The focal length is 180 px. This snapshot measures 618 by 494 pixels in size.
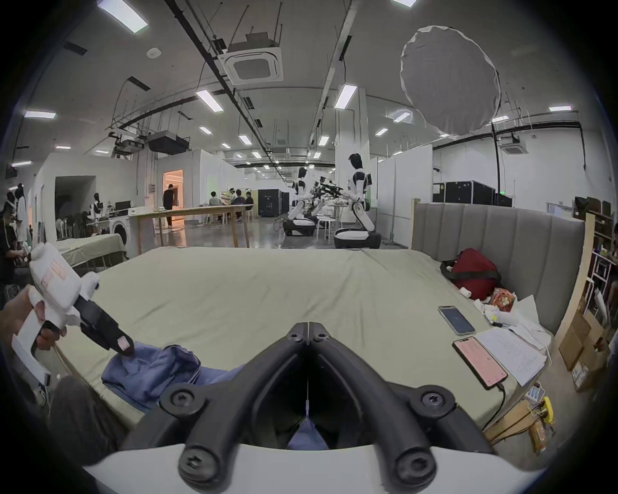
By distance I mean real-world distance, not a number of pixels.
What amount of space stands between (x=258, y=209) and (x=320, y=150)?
12.471 feet

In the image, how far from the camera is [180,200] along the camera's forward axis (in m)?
6.189

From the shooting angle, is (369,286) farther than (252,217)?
No

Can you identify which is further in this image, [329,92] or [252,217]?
[252,217]

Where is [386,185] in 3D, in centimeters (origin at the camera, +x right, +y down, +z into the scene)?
(162.3, -128.7, 346.8)

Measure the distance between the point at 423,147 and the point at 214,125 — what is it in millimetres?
7936

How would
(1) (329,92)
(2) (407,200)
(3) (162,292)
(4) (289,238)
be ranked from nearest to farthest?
1. (3) (162,292)
2. (2) (407,200)
3. (4) (289,238)
4. (1) (329,92)

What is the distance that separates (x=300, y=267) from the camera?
0.847m

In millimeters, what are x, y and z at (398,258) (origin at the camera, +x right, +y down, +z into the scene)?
(523, 65, 990)

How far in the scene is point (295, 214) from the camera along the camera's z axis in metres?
4.024

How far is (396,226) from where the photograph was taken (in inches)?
126.52

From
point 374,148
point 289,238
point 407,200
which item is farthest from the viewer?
point 374,148

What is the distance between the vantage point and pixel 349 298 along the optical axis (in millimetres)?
563

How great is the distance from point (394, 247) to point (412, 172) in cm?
137.3

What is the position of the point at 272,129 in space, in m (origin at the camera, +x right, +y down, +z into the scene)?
(-1.688, -5.432, 7.200)

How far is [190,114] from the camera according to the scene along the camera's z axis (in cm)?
526.0

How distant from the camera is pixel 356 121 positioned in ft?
16.930

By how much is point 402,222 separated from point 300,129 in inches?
270.77

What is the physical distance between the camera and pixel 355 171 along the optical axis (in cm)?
245.6

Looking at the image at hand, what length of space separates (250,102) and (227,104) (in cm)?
96.1

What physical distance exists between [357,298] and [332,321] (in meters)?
0.150

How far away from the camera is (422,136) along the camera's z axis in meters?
6.520

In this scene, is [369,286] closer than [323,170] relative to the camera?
Yes
